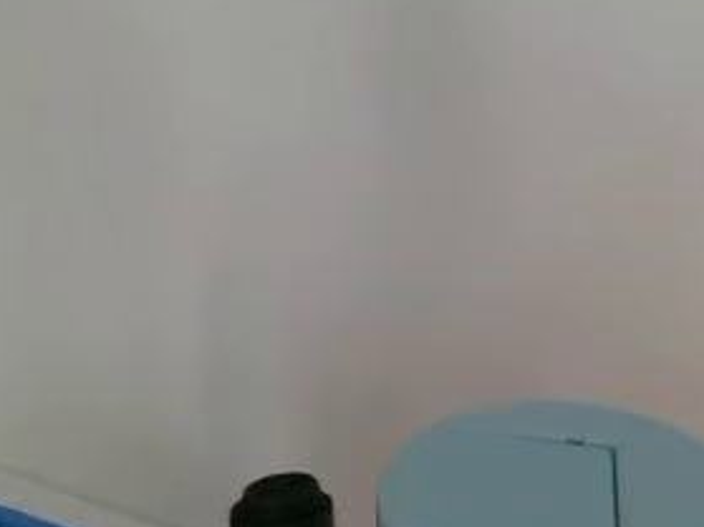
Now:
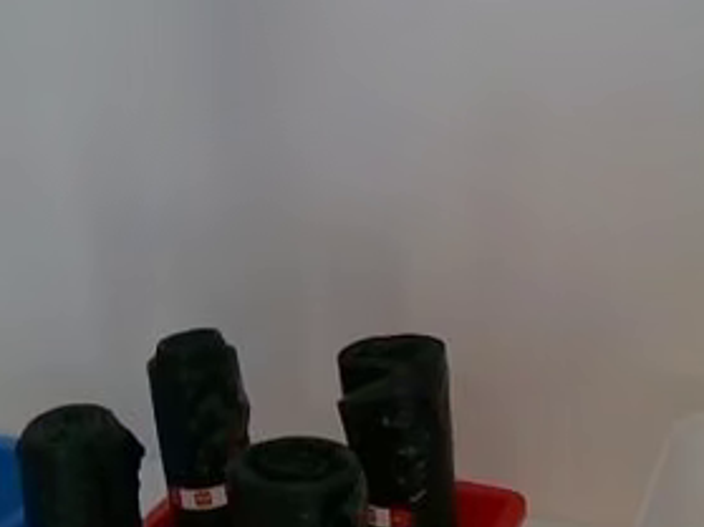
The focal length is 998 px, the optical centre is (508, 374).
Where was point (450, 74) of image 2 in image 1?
[617, 194]
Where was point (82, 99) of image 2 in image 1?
[211, 173]
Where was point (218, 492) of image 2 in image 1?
out of view
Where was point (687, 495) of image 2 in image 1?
out of view
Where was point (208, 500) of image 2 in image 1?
out of view
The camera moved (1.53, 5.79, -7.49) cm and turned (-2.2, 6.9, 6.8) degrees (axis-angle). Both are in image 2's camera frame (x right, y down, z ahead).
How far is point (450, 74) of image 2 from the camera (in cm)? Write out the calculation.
In image 1: (617, 194)
Lens distortion: small
Without the rotation = (617, 194) rotated by (2.2, -6.9, -6.8) degrees = (473, 151)
Shift in y = 151 - 74 = 77 px
Pixels from centre = 151 - 374 = -223 px
Depth = (focal length * move down - pixels from centre * move ahead) / shift = (998 * 5.79 - (-223) * (-7.49)) / 77 = (5778.42 - 1670.27) / 77 = 4108.15 / 77 = 53.4 cm
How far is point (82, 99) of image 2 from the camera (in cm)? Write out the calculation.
In image 1: (211, 173)
Lens distortion: small
Without the rotation = (211, 173) rotated by (2.2, -6.9, -6.8) degrees = (46, 169)
Shift in y = 169 - 99 = 70 px
Pixels from centre = 169 - 374 = -205 px
Depth = (focal length * move down - pixels from centre * move ahead) / shift = (998 * 5.79 - (-205) * (-7.49)) / 70 = (5778.42 - 1535.45) / 70 = 4242.97 / 70 = 60.6 cm
